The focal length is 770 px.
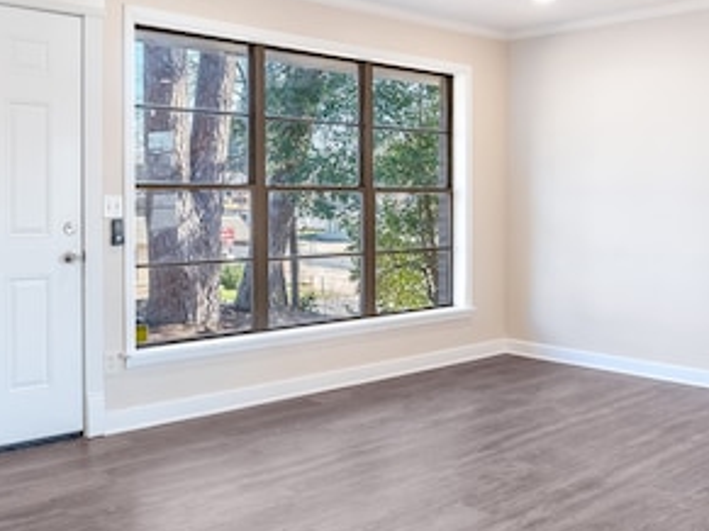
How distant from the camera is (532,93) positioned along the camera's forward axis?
6.39 meters

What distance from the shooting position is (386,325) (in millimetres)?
5590

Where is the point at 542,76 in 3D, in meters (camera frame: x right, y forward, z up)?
(1.47, 6.33, 1.53)

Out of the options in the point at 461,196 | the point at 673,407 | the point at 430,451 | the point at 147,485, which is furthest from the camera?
the point at 461,196

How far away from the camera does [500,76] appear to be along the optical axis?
6.48 metres

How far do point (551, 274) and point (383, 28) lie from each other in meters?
2.40

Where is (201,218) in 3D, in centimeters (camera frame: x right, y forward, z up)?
(-94, 456, 29)

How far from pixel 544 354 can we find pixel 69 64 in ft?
14.4

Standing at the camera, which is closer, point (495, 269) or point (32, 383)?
point (32, 383)

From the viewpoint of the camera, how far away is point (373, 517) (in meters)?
3.18

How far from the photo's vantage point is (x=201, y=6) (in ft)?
14.2

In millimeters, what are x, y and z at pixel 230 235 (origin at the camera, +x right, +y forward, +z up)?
(-785, 4716, 194)

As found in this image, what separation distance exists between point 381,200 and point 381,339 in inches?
39.7

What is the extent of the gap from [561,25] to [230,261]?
10.8ft

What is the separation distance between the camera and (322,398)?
5.00 meters

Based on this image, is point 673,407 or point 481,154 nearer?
point 673,407

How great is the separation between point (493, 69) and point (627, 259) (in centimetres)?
182

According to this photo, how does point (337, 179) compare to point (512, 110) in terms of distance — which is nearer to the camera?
point (337, 179)

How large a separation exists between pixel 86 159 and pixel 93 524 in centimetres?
186

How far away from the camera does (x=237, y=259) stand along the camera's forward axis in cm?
475

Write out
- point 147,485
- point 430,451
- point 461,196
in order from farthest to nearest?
point 461,196 → point 430,451 → point 147,485

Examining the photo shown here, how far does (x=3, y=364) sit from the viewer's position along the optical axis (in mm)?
3634

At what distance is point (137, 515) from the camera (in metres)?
3.06
